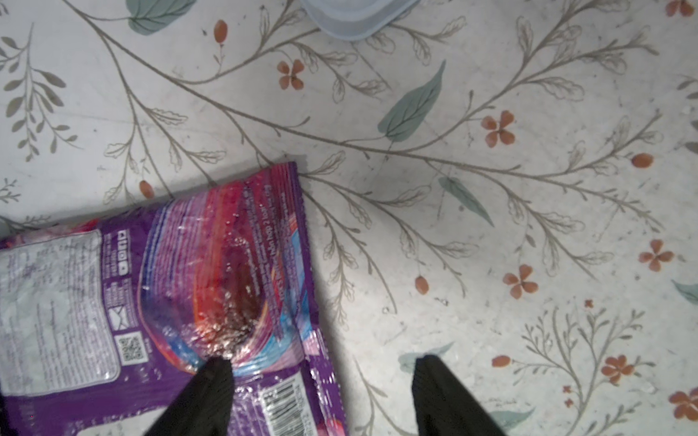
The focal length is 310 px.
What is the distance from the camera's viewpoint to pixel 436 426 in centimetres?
8.5

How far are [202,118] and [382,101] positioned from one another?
0.251 feet

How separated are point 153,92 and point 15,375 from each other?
4.96 inches

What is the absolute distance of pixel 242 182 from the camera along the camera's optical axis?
12.0 centimetres

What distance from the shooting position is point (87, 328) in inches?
4.63

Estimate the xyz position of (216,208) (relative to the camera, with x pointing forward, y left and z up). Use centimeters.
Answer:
(11.9, 5.3, 0.4)

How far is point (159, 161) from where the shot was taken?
129 mm

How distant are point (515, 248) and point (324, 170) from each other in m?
0.09

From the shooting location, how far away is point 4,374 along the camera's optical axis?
0.402ft

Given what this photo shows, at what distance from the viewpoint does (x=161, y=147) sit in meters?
0.13

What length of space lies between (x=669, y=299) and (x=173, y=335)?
0.20 metres

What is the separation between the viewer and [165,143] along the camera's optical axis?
127 millimetres

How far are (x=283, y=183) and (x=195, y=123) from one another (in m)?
0.05

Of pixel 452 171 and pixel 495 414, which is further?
pixel 495 414

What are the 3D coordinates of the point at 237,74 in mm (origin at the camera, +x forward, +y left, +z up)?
(122, 47, 56)

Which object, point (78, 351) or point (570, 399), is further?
point (570, 399)

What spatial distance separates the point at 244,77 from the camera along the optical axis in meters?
0.12

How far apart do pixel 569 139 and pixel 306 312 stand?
0.412 ft

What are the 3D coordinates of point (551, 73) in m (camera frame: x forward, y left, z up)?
(0.127, -0.078, 0.053)

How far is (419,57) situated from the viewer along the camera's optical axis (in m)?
0.12

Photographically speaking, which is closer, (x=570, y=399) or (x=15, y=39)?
(x=15, y=39)
